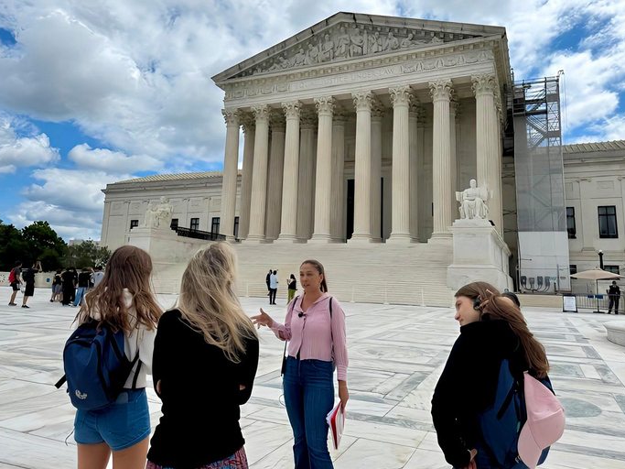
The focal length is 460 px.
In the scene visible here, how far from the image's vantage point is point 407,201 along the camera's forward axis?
30148 mm

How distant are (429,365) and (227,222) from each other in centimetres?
2936

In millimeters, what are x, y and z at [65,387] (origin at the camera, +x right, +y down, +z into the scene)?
(-3138, 1934, 5845)

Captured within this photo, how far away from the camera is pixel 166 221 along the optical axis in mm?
31096

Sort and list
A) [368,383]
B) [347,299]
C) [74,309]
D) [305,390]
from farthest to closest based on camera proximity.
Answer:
[347,299] > [74,309] > [368,383] > [305,390]

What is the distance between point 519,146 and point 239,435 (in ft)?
120

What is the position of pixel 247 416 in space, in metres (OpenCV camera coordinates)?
(-0.64, 1.79, 4.55)

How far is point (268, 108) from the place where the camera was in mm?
34965

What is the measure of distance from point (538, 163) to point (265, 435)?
34.3 m

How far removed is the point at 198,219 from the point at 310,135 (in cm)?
2030

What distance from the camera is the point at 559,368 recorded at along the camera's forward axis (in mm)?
7234

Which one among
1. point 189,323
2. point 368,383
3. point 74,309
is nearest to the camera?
point 189,323

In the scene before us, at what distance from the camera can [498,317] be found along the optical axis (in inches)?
87.0

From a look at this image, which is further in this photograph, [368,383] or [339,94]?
[339,94]

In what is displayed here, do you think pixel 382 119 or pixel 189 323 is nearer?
pixel 189 323

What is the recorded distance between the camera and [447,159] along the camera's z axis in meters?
29.1

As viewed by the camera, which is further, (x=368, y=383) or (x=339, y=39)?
(x=339, y=39)

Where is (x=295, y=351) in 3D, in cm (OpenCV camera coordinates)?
(-12, 81, 321)

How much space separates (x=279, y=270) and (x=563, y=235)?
19.2 metres

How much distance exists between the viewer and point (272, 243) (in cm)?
3372

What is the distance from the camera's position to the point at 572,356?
8357 millimetres

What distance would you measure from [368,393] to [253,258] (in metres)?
24.3

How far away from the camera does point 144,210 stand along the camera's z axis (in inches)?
2132
